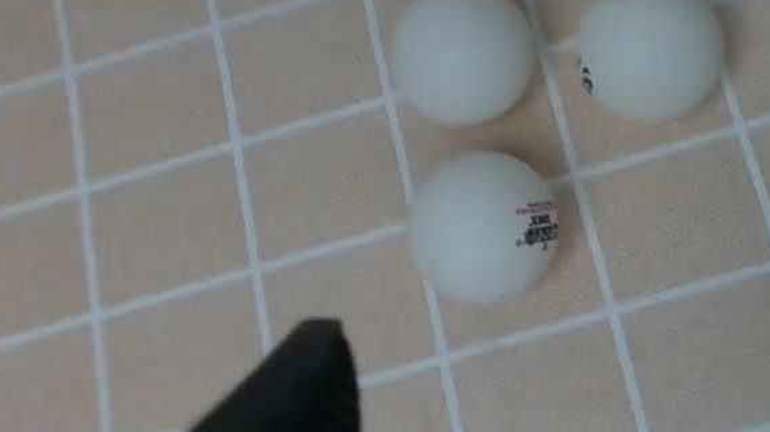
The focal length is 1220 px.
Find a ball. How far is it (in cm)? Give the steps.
Location: (484, 216)
Opposite edges: (482, 152), (482, 302)
Apparent size = 302 - 152 = 150 px
Actual size ~ 3.8 cm
Depth = focal length * actual size / apparent size = 1220 * 3.8 / 150 = 30.9 cm
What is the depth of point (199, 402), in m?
0.337
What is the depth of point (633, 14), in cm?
32.0
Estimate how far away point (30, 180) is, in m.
0.370
